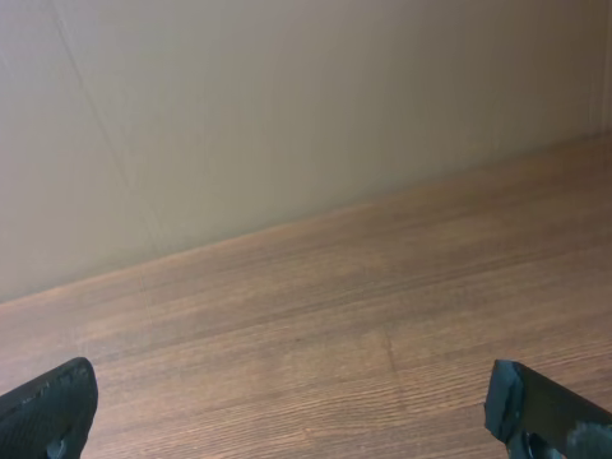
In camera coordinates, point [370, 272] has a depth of 45.5 centimeters.
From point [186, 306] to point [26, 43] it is 38.9 centimeters.
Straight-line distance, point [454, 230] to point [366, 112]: 20.9 centimeters.
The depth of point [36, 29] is 50.4 centimeters.
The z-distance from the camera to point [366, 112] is 58.0 centimeters.
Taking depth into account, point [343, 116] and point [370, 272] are 24.1 centimeters apart.
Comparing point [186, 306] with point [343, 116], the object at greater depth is point [343, 116].
